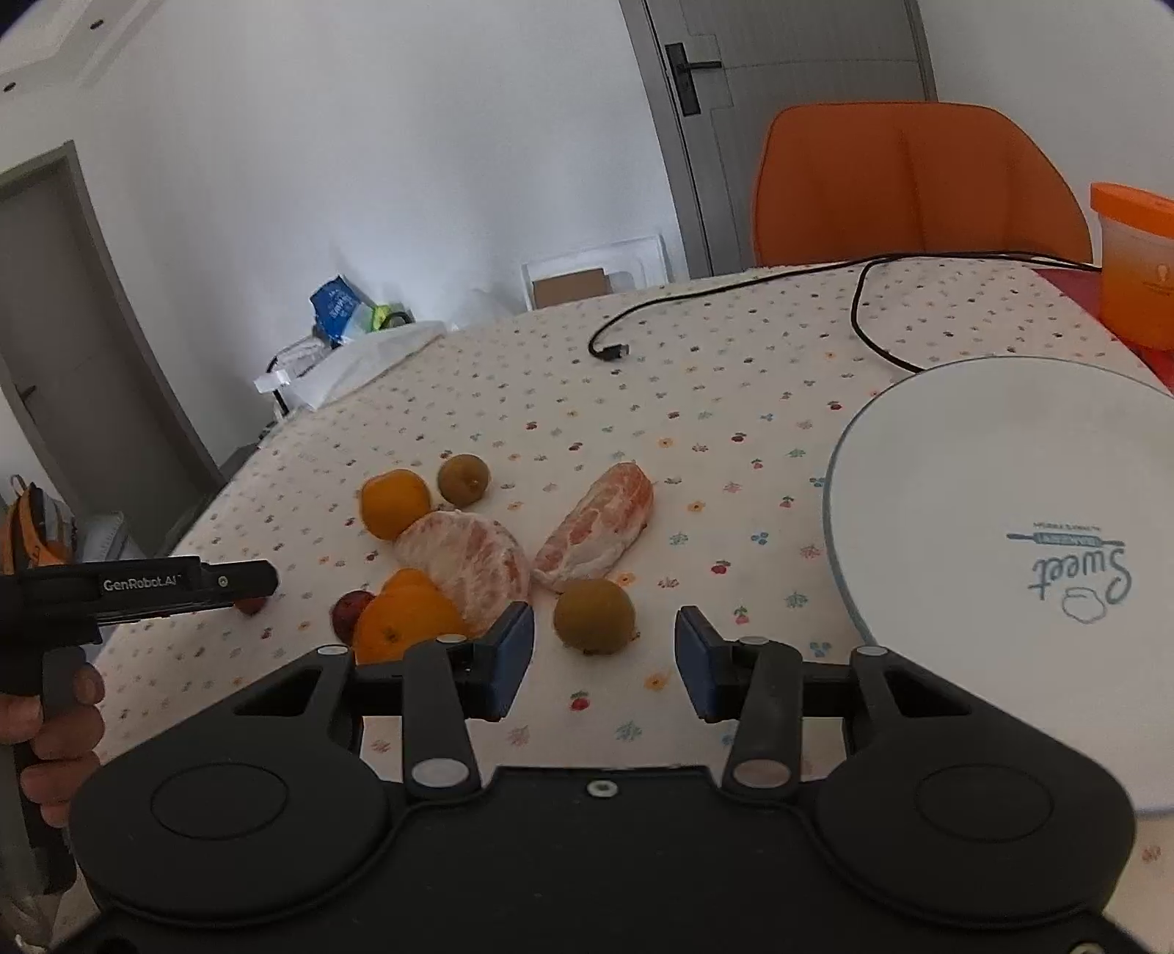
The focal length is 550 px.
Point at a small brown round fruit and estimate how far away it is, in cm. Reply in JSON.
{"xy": [593, 610], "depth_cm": 18.1}
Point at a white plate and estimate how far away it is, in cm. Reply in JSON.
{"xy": [1000, 498], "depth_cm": 17.8}
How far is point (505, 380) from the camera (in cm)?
40.9
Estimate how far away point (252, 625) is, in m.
0.249
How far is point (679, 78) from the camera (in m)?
1.257
